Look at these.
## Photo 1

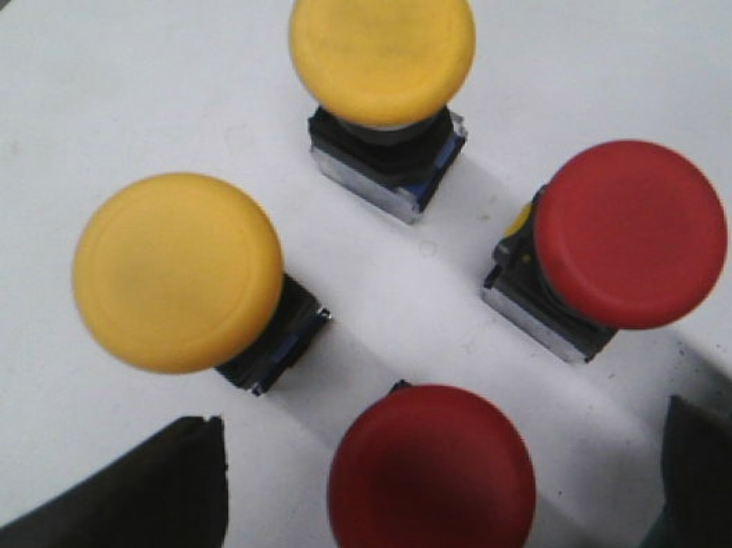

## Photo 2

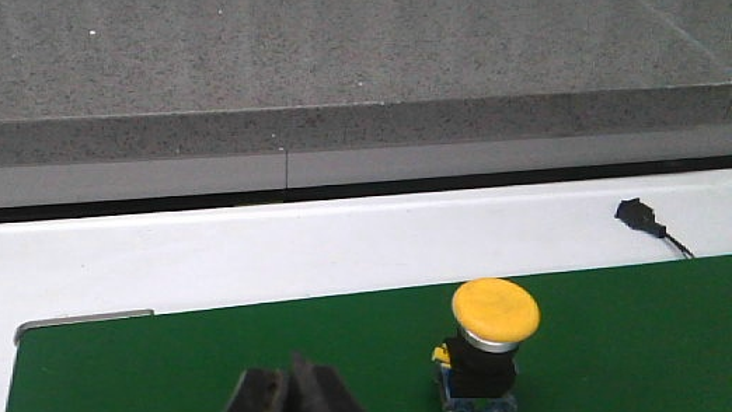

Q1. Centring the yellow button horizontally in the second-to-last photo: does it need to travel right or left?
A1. right

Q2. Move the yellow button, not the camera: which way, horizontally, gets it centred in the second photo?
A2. left

